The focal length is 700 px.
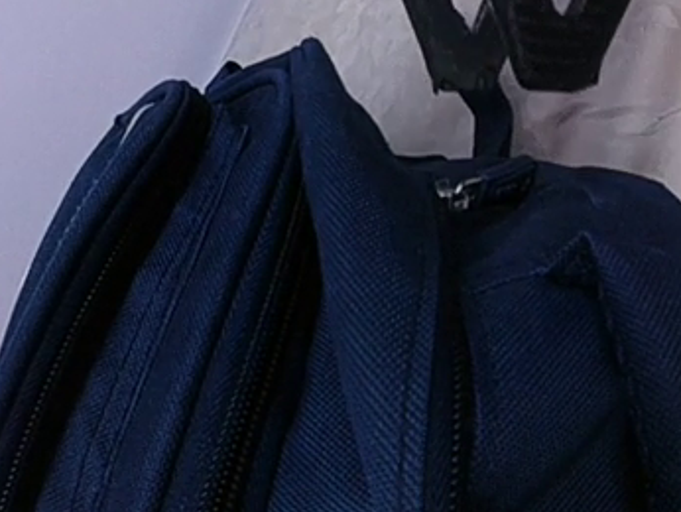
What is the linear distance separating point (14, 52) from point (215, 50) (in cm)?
21.4

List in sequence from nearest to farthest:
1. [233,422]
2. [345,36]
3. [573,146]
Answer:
[233,422], [573,146], [345,36]

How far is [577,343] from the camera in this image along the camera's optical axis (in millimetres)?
108

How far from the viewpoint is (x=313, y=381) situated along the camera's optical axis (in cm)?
12.1

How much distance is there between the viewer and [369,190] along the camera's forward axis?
12.6 cm

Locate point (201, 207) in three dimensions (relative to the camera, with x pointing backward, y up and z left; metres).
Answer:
(-0.158, 0.011, 0.032)

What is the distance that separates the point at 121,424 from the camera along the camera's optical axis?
122mm

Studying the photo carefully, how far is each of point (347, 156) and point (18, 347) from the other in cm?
7.7

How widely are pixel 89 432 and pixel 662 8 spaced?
28.6cm

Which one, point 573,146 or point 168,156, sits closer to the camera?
point 168,156

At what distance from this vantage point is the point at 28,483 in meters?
0.122

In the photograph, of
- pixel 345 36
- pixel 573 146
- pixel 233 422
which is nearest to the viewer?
pixel 233 422

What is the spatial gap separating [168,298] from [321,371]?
39 mm

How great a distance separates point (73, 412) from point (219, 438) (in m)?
0.039

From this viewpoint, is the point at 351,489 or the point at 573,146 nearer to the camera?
the point at 351,489

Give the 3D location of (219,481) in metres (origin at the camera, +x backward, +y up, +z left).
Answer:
(-0.107, -0.036, 0.020)

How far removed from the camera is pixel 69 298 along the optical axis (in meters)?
0.137

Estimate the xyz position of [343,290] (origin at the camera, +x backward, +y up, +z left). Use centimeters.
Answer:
(-11.2, -0.6, 0.0)

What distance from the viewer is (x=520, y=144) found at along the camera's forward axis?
322mm

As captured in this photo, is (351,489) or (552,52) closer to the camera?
(351,489)

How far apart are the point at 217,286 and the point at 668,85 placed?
0.730 ft

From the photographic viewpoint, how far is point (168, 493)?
10.7 cm

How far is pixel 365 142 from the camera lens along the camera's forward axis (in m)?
0.140
